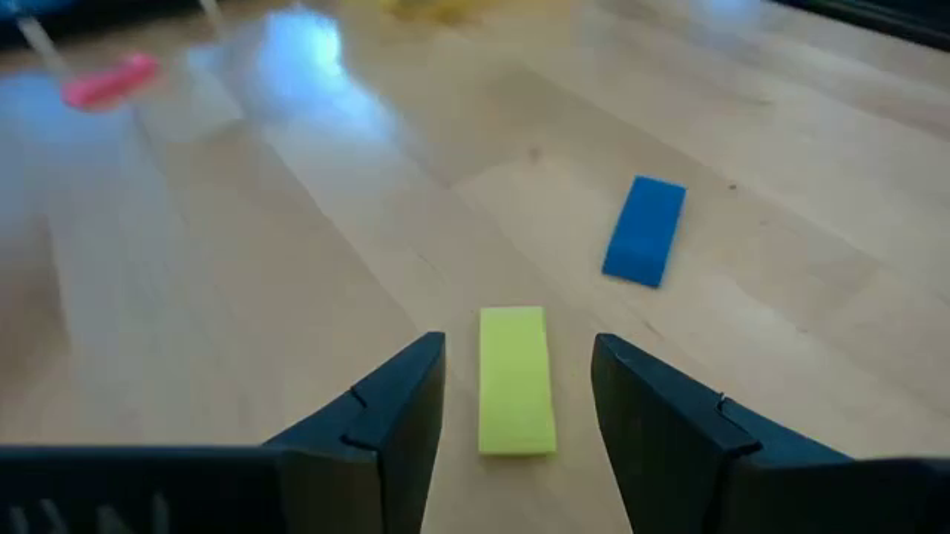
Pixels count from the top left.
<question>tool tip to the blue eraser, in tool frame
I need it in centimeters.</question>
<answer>4.6 centimetres right, 0.8 centimetres up, 6.4 centimetres forward</answer>
